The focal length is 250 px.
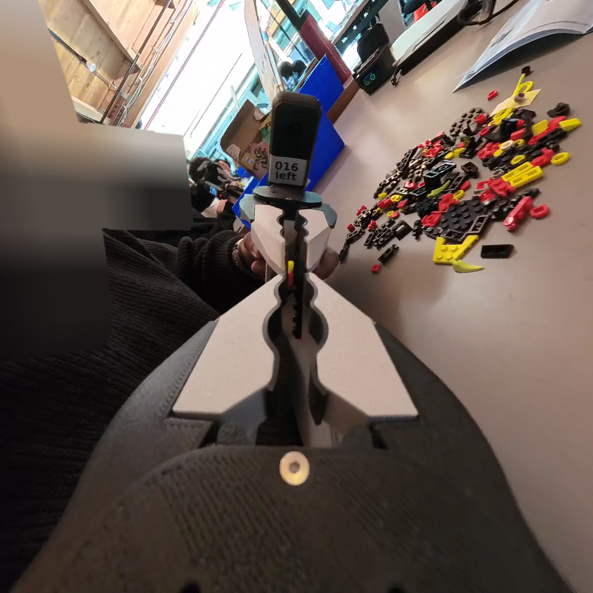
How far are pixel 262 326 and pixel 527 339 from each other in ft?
0.457

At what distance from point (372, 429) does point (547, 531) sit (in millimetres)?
100

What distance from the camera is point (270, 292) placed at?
11.2 centimetres

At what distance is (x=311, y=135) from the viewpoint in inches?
9.38

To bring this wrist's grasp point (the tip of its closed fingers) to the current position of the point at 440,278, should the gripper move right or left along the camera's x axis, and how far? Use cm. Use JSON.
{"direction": "right", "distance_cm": 11.0}

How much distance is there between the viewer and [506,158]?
19.5cm

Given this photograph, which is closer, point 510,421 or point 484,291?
point 510,421

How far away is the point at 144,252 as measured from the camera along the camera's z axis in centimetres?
36.0

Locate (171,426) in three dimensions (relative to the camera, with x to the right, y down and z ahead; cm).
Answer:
(-3.1, 3.2, 6.1)

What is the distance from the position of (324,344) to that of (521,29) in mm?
383

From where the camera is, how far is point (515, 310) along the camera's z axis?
141 millimetres

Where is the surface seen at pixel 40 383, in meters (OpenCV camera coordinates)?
(-0.165, 0.056, 0.160)

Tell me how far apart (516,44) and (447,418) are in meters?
0.370

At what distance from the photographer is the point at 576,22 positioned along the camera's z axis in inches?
8.19

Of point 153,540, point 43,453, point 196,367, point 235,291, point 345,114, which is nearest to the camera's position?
point 153,540

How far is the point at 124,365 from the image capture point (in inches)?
8.00

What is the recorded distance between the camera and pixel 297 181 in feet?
0.905

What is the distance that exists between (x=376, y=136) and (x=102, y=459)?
1.769 ft

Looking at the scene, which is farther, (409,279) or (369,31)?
(369,31)

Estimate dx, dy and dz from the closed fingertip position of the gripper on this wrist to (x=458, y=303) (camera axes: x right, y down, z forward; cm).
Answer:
(11.0, 1.9, 1.6)

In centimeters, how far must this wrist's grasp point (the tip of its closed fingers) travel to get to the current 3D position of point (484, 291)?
12.2

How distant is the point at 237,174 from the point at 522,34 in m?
1.106

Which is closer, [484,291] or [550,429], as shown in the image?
[550,429]

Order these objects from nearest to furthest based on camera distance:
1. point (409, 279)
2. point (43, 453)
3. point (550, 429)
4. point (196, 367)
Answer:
point (196, 367) → point (550, 429) → point (43, 453) → point (409, 279)

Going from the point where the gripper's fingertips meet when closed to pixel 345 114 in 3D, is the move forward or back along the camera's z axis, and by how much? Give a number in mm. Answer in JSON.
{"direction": "forward", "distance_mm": 555}

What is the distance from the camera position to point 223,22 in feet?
14.924

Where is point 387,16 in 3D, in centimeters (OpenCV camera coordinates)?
(92.2, -283.0, 251.5)
